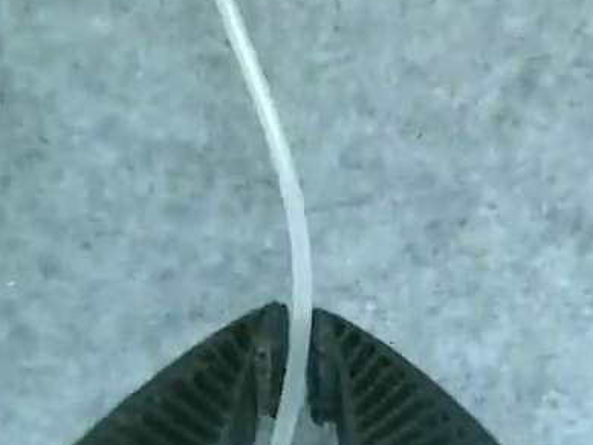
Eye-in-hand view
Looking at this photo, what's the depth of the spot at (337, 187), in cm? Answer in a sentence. Relative to the camera, the spot at (337, 187) sits at a depth of 12.8 centimeters.
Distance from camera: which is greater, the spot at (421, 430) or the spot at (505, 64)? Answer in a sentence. Depth comparison of the spot at (421, 430) and the spot at (505, 64): the farther is the spot at (505, 64).
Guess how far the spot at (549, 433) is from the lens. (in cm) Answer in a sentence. From the viewpoint of this photo, the spot at (549, 433) is 12.8 centimeters away.
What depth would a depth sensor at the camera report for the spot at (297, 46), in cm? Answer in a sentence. The z-distance from the camera to the spot at (297, 46) is 12.7 centimeters.
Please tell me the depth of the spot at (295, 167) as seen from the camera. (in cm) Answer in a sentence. Measured from the camera, the spot at (295, 167) is 12.8 centimeters away.
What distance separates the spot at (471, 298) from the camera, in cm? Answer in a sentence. The distance from the camera to the spot at (471, 298) is 12.8 centimeters.
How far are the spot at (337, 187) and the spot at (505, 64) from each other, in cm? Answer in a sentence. The distance from the spot at (337, 187) to the spot at (505, 64) is 3.9 centimeters.
